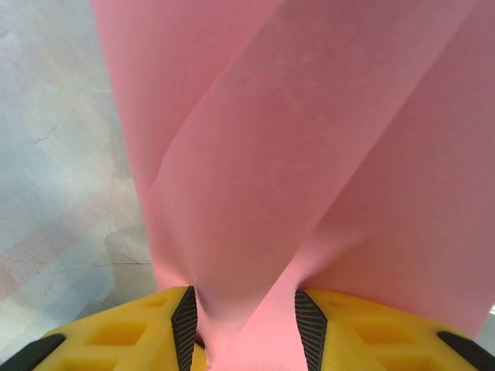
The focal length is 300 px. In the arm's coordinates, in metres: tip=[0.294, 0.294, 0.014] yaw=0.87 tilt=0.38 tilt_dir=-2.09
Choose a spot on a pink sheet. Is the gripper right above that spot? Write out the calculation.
Pink sheet: at (310, 139)
Going straight down, the gripper lands at: (248, 301)
Error right in the image ~ 0.013 m
Error up in the image ~ 0.054 m
Image right, in the arm's axes = (cos(yaw), sin(yaw)) = (cos(0.87), sin(0.87)) = (0.645, 0.764)
Image up, in the arm's axes = (-sin(yaw), cos(yaw)) = (-0.764, 0.645)
Move = error right * image right + error up * image up = 0.013 * (0.645, 0.764) + 0.054 * (-0.764, 0.645) = (-0.033, 0.045) m
Target = tip + move = (0.294, 0.294) + (-0.033, 0.045) = (0.261, 0.339) m
Length of the move = sqrt((-0.033)**2 + 0.045**2) = 0.056 m
Lined up (within 0.02 m)? 0.056 >= 0.02, so no
